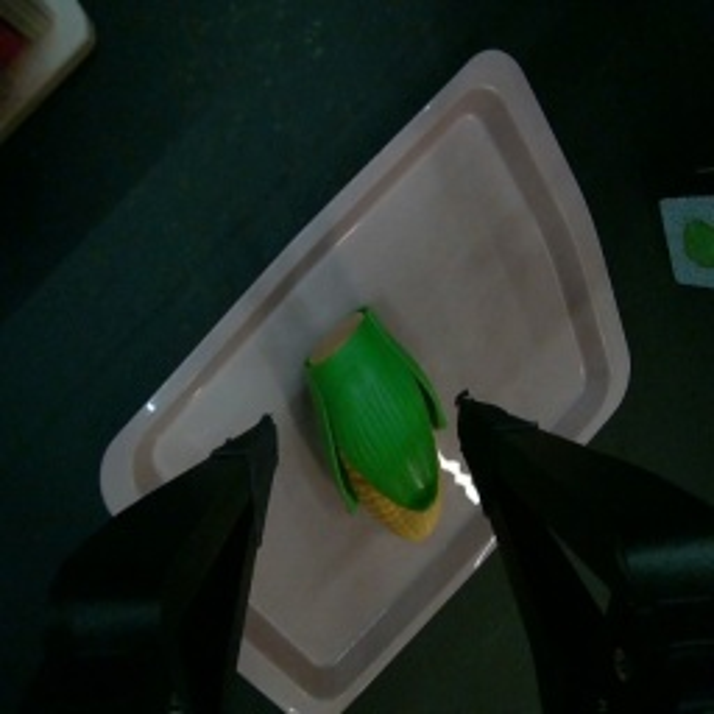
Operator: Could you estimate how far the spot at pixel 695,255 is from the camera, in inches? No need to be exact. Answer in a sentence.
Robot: In this image, the depth of the spot at pixel 695,255 is roughly 8 in.
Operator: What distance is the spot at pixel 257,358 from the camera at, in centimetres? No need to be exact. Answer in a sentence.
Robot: The distance from the camera to the spot at pixel 257,358 is 18 cm.
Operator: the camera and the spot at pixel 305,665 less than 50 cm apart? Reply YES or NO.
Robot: YES
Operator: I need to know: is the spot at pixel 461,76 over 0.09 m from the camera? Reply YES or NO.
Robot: YES
